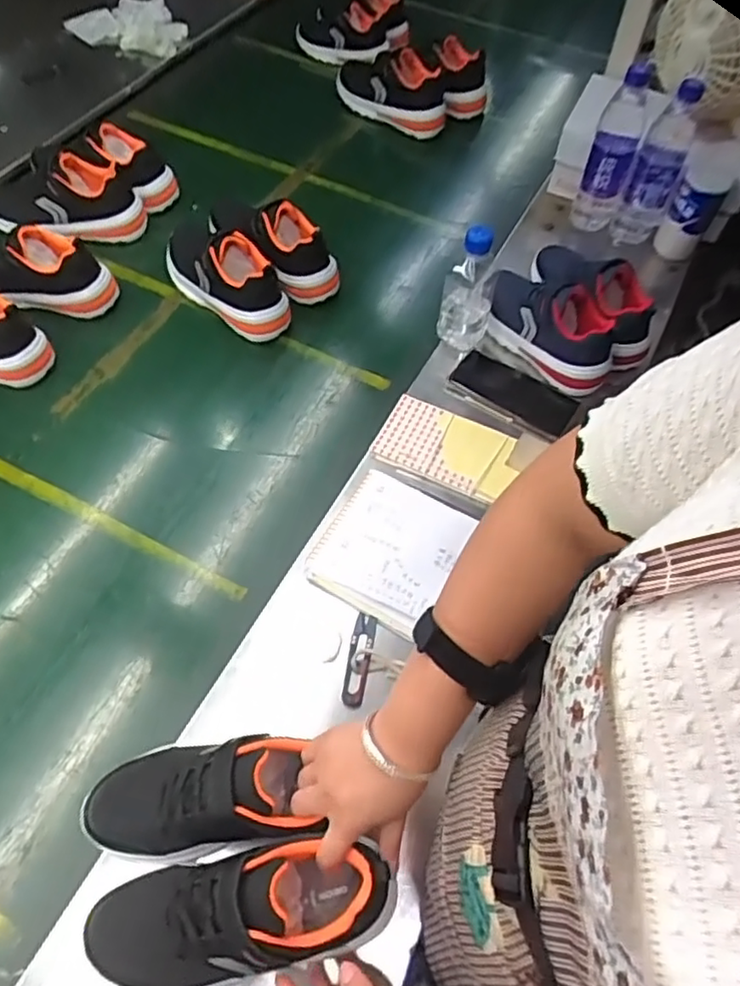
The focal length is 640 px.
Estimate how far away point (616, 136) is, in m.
0.94
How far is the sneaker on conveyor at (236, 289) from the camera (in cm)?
91.0
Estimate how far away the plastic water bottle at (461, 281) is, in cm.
83.2
